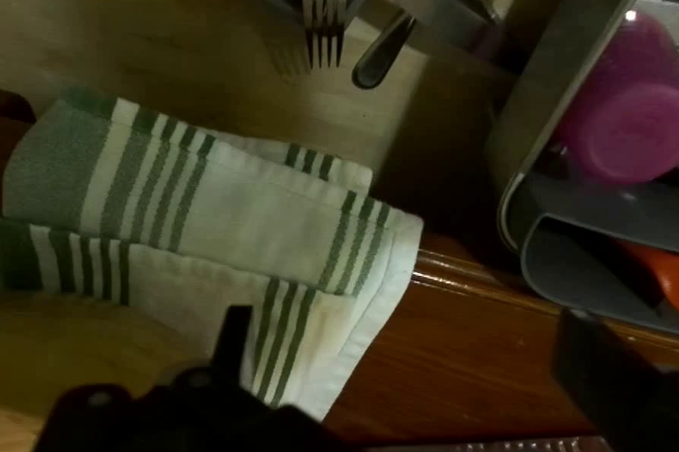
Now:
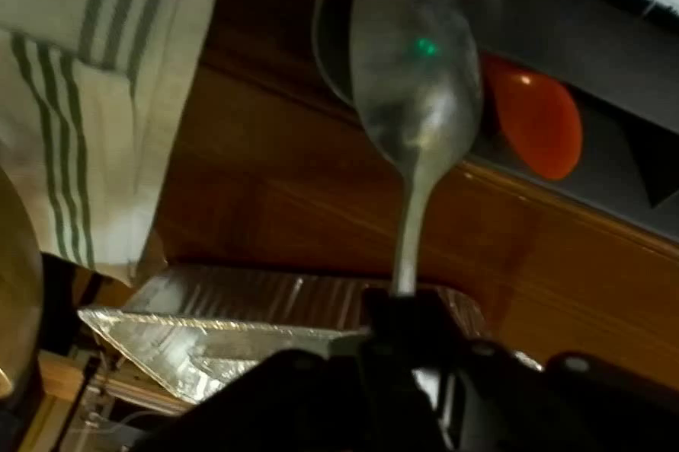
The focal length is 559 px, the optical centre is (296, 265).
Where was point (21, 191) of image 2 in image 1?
hidden
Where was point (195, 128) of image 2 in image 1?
[392, 329]
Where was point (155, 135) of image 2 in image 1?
[360, 339]
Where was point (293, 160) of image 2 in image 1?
[476, 345]
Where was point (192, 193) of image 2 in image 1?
[373, 383]
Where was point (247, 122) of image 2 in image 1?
[441, 319]
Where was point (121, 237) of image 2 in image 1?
hidden
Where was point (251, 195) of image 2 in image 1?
[429, 378]
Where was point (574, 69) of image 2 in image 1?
out of view
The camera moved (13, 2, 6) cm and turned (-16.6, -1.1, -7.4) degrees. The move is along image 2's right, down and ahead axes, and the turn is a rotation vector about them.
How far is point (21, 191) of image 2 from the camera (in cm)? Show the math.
Same point in image 1: hidden, so can't triangulate
Estimated depth ≈ 39.2 cm
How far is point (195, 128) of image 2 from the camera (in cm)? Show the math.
Same point in image 1: (392, 329)
Lens distortion: small
Without the rotation = (392, 329) rotated by (16.6, 1.1, 7.4) degrees = (405, 179)
Disparity in x = 405 − 195 = 210 px
Pixels from centre = 405 − 296 = 109 px
Depth = (focal length × move right − pixels from centre × move ahead) ÷ disparity = (559 × 13 − 109 × 6) ÷ 210 = (7267 − 654) ÷ 210 = 6613 ÷ 210 = 31.5 cm
